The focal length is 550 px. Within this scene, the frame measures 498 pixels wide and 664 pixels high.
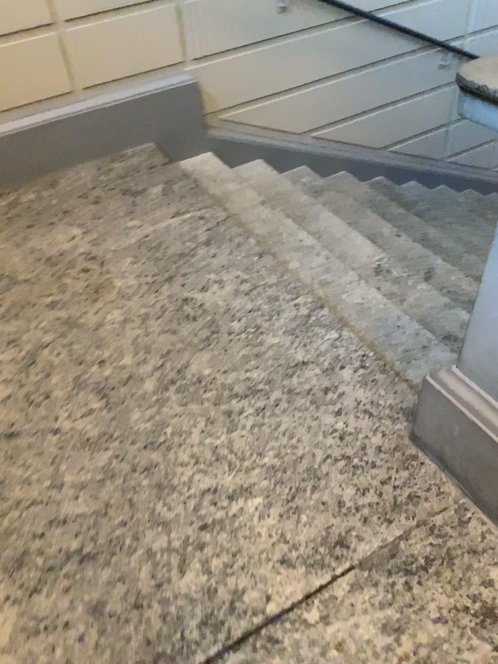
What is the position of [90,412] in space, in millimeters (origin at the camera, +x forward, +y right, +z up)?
(1699, -483, -269)

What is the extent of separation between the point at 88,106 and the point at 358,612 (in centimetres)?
251

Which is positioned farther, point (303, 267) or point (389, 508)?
point (303, 267)

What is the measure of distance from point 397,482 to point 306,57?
104 inches

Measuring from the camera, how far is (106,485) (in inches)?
59.6

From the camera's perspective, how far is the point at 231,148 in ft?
10.8

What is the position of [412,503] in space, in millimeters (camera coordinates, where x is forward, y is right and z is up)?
(1399, 417, -451)

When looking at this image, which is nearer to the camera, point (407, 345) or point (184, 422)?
point (184, 422)

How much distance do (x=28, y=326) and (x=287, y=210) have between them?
144cm

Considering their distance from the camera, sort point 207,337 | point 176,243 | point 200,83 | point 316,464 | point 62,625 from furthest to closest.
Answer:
point 200,83, point 176,243, point 207,337, point 316,464, point 62,625

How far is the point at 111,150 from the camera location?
2891 millimetres

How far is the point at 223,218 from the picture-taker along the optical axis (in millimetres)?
2439

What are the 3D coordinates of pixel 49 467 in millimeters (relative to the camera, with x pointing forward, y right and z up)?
(1567, -563, -402)

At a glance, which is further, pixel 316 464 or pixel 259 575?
pixel 316 464

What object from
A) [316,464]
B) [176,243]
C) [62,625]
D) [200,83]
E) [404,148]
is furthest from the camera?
[404,148]

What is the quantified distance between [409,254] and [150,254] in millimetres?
1397

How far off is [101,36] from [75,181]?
0.69 m

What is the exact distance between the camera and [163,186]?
2.67 m

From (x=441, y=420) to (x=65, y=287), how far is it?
58.2 inches

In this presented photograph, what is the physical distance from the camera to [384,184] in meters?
3.95

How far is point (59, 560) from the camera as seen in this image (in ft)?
4.50

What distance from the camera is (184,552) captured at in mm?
1358

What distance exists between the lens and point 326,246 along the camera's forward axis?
2613mm
